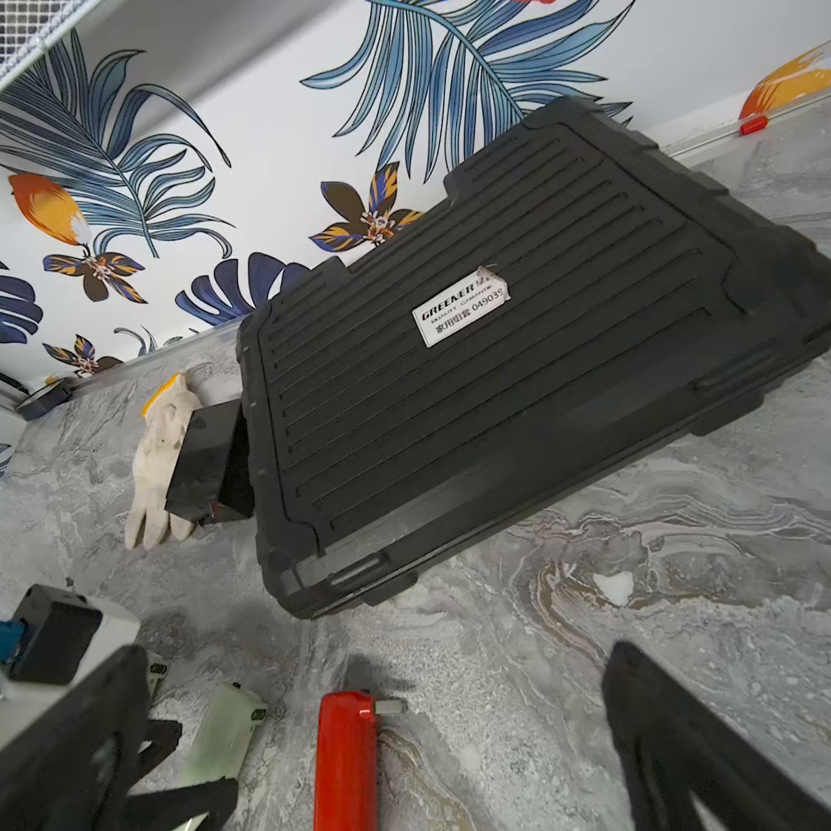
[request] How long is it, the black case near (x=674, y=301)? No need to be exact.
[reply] 14 in
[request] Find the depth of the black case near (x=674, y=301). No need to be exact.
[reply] 10 in
